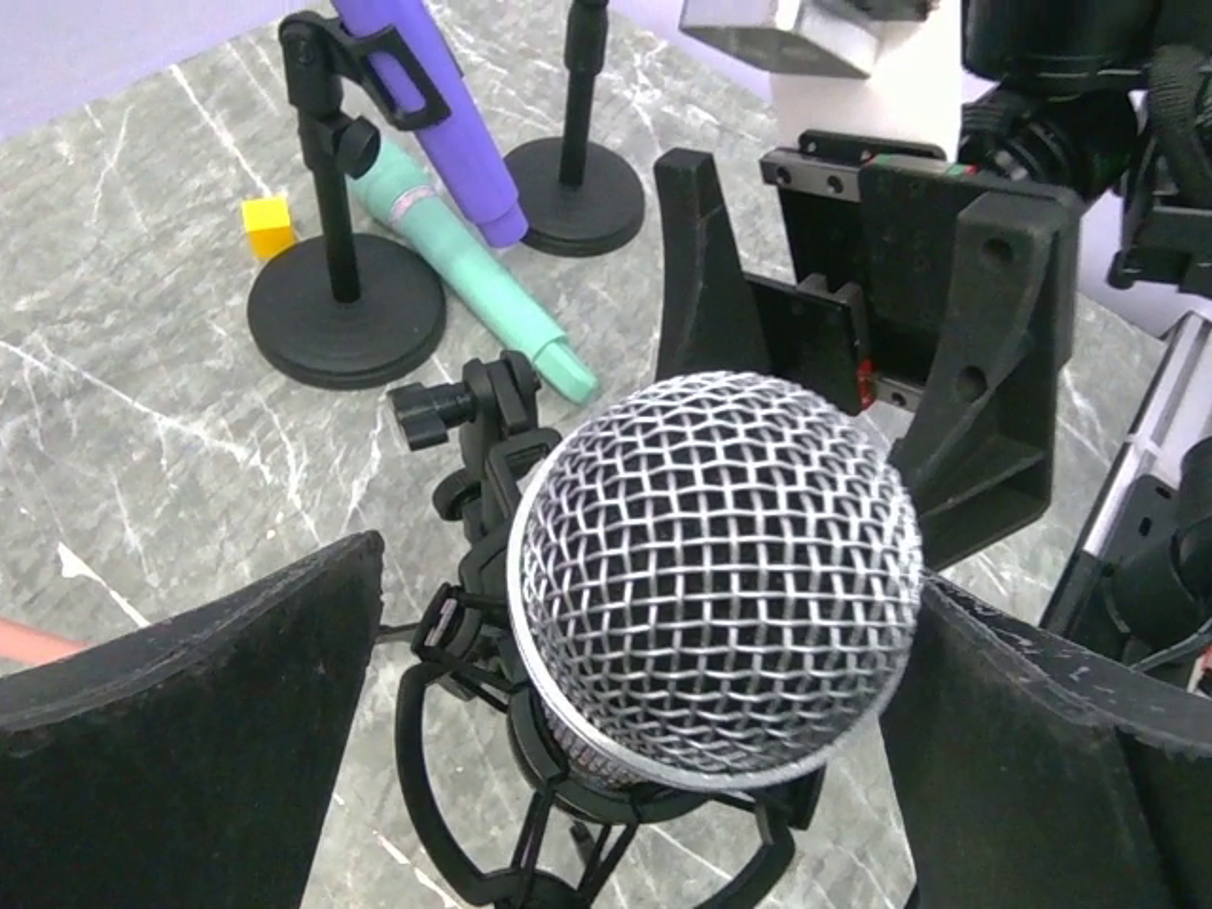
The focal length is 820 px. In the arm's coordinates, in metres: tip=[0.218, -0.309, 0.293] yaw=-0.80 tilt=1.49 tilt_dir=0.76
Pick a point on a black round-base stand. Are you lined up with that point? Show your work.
Black round-base stand: at (339, 345)
Going straight down, the gripper lands at: (533, 834)
Gap right in the image ≈ -0.138 m
Gap up in the image ≈ 0.251 m
Image right, in the arm's axes = (cos(yaw), sin(yaw)) = (cos(-0.80), sin(-0.80)) = (0.697, -0.717)
Image up, in the arm's axes = (-sin(yaw), cos(yaw)) = (0.717, 0.697)
Move = gap right * image right + gap up * image up = -0.138 * (0.697, -0.717) + 0.251 * (0.717, 0.697) = (0.084, 0.274) m
Goal = tip + move = (0.218, -0.309) + (0.084, 0.274) = (0.302, -0.035) m
Distance to move = sqrt(0.084^2 + 0.274^2) = 0.287 m
Lined up (within 0.02 m)? 0.287 >= 0.02, so no
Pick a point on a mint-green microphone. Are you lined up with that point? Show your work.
Mint-green microphone: at (396, 194)
Going straight down, the gripper lands at: (533, 834)
Gap right in the image ≈ -0.124 m
Gap up in the image ≈ 0.359 m
Image right, in the arm's axes = (cos(yaw), sin(yaw)) = (cos(-0.80), sin(-0.80)) = (0.697, -0.717)
Image up, in the arm's axes = (-sin(yaw), cos(yaw)) = (0.717, 0.697)
Move = gap right * image right + gap up * image up = -0.124 * (0.697, -0.717) + 0.359 * (0.717, 0.697) = (0.171, 0.339) m
Goal = tip + move = (0.218, -0.309) + (0.171, 0.339) = (0.389, 0.030) m
Distance to move = sqrt(0.171^2 + 0.339^2) = 0.380 m
Lined up (within 0.02 m)? 0.380 >= 0.02, so no
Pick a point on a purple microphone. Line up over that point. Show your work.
Purple microphone: at (457, 142)
Going straight down, the gripper lands at: (533, 834)
Gap right in the image ≈ -0.071 m
Gap up in the image ≈ 0.267 m
Image right, in the arm's axes = (cos(yaw), sin(yaw)) = (cos(-0.80), sin(-0.80)) = (0.697, -0.717)
Image up, in the arm's axes = (-sin(yaw), cos(yaw)) = (0.717, 0.697)
Move = gap right * image right + gap up * image up = -0.071 * (0.697, -0.717) + 0.267 * (0.717, 0.697) = (0.142, 0.237) m
Goal = tip + move = (0.218, -0.309) + (0.142, 0.237) = (0.360, -0.072) m
Distance to move = sqrt(0.142^2 + 0.237^2) = 0.276 m
Lined up already (within 0.02 m)? 0.276 >= 0.02, so no
